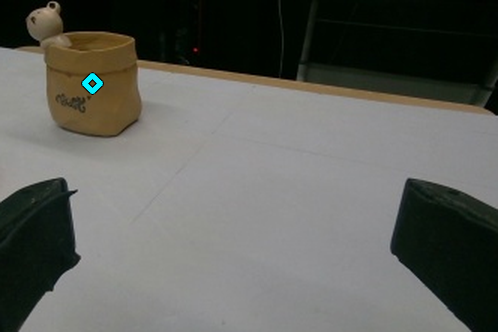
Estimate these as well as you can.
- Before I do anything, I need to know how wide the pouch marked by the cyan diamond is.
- Somewhere near 7.9 cm.
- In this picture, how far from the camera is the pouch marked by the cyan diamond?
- Approximately 26.8 cm.
